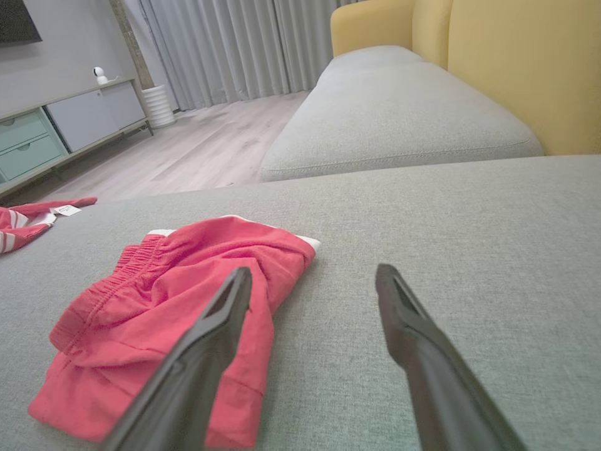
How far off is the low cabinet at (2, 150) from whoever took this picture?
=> About 175.4cm.
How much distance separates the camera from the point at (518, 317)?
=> 18.3cm.
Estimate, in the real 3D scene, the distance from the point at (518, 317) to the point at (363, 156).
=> 44.5cm or so.
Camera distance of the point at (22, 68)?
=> Around 221.1cm.
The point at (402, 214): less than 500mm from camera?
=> yes
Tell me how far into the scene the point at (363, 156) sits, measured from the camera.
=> 58.7cm from the camera.
